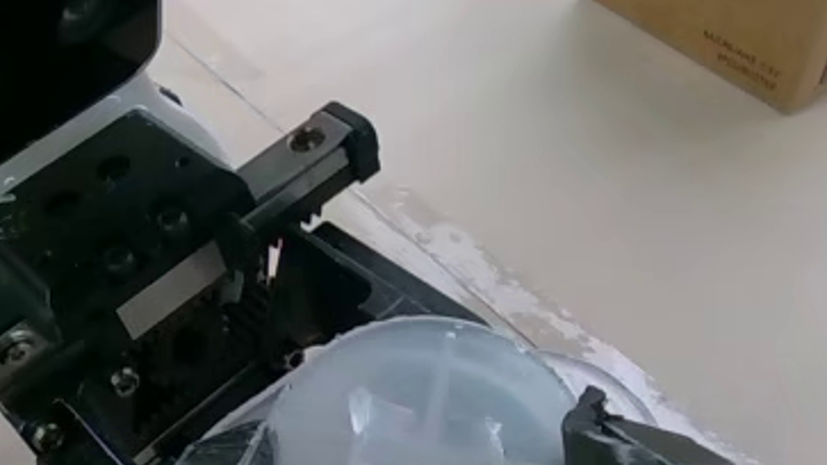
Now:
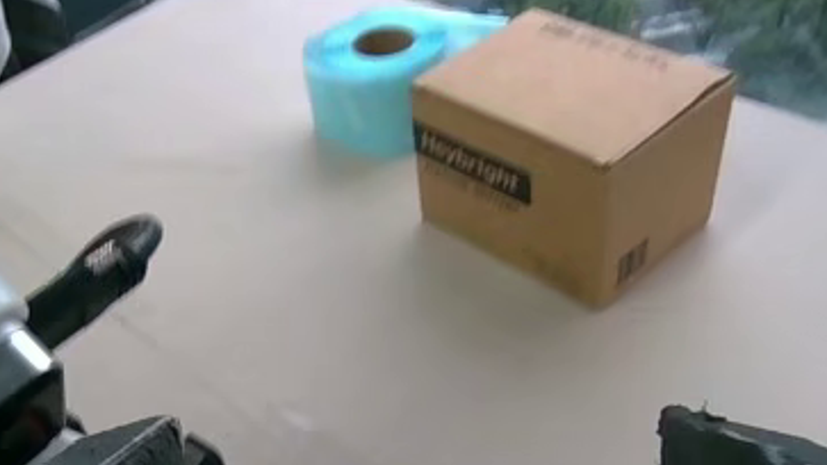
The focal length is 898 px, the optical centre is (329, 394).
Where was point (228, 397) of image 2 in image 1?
hidden
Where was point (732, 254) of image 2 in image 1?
out of view
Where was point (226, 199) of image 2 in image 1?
out of view
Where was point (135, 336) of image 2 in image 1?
[239, 104]
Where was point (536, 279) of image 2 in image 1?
[716, 72]
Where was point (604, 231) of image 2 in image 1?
[826, 7]
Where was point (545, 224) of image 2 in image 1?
out of view
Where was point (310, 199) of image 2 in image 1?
out of view
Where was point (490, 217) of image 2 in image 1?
out of view
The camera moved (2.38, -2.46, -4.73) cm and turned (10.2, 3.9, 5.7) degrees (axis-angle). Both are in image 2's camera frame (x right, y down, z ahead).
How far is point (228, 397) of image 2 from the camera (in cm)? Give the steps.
Match in image 1: hidden, so can't triangulate
Depth by eye: about 46.6 cm
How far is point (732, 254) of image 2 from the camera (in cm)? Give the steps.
Match in image 1: out of view, so can't triangulate
Depth by eye: about 47.0 cm
